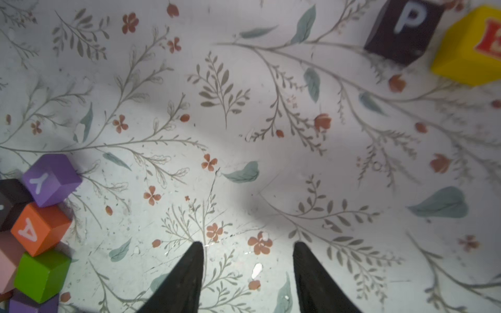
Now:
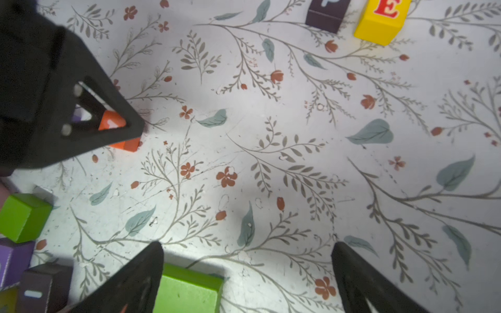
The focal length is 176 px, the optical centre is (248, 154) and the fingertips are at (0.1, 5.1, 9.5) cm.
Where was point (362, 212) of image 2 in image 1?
[418, 296]
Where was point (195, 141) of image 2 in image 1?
[222, 199]
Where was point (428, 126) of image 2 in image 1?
out of view
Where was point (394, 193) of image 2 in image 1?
[460, 278]
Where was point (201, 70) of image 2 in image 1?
[225, 108]
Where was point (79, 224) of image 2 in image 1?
[101, 280]
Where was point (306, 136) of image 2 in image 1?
[357, 202]
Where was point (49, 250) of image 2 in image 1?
[74, 303]
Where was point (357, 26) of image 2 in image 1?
[437, 57]
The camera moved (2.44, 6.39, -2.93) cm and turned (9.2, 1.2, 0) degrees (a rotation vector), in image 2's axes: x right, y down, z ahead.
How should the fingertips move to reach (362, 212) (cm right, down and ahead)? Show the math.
Match in image 1: (418, 296)
Lens distortion: small
Corrected for the turn = (418, 296) rotated by (-9.2, -1.2, 0) degrees = (438, 346)
Parallax in y = 346 - 212 = 134 px
Pixels from centre = 346 - 154 = 192 px
Depth = (focal length · move down - pixels from centre · move ahead) / parallax = (176 · 6.39 - 192 · (-2.93)) / 134 = (1124.64 - (-562.56)) / 134 = 1687.2 / 134 = 12.6 cm
Right of the camera ≈ 8.2 cm
Down from the camera ≈ 3.9 cm
From the fingertips = (right, down, depth) - fingertips = (8.2, 3.9, 12.6) - (0.1, 5.1, 9.5) = (8.1, -1.2, 3.1) cm
Between the fingers? no
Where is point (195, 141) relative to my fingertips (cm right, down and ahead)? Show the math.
Match in image 1: (222, 199)
Lens distortion: small
Corrected for the turn = (222, 199) rotated by (-9.2, -1.2, 0) degrees = (217, 231)
Parallax in y = 231 - 141 = 90 px
Pixels from centre = 231 - 154 = 77 px
Depth = (focal length · move down - pixels from centre · move ahead) / parallax = (176 · 6.39 - 77 · (-2.93)) / 90 = (1124.64 - (-225.61)) / 90 = 1350.25 / 90 = 15.0 cm
Right of the camera = (x - centre x) · depth / focal length = (195 - 248) · 15.0 / 176 = -4.5 cm
Down from the camera = (y - centre y) · depth / focal length = (141 - 154) · 15.0 / 176 = -1.1 cm
From the fingertips = (right, down, depth) - fingertips = (-4.5, -1.1, 15.0) - (0.1, 5.1, 9.5) = (-4.6, -6.2, 5.5) cm
Between the fingers? no
